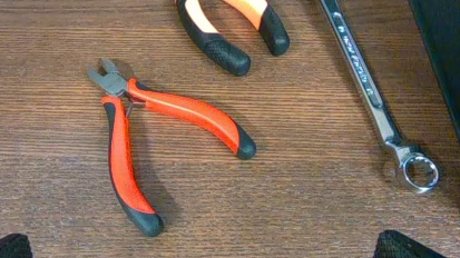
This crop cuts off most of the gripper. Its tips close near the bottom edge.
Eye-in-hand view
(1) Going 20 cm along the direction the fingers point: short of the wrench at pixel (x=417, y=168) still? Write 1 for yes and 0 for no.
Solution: 0
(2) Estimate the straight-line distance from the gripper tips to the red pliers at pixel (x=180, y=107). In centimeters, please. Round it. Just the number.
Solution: 11
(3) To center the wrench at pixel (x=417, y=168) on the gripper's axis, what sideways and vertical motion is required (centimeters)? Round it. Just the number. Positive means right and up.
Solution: [11, -3]
